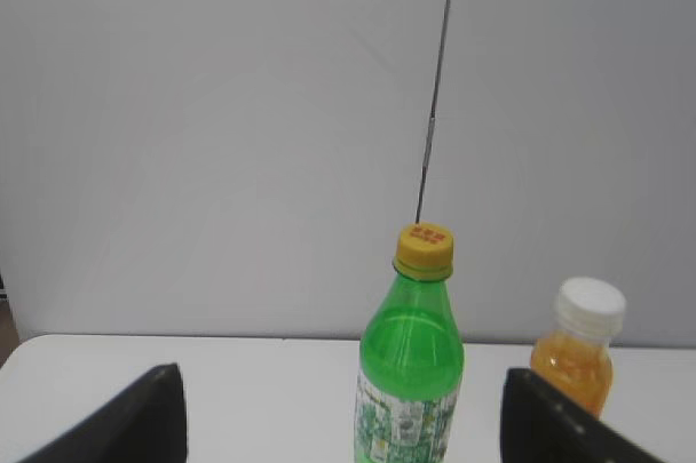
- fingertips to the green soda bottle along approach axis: 149 mm
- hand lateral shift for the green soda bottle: 37 mm right
